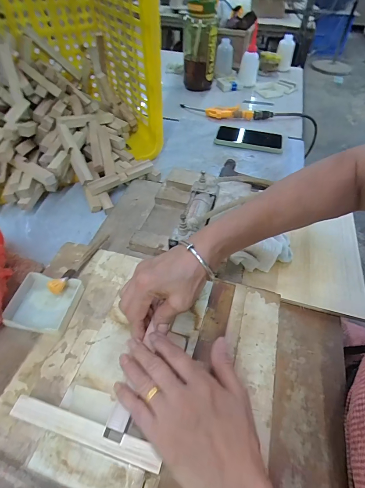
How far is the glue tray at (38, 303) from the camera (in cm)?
35.3
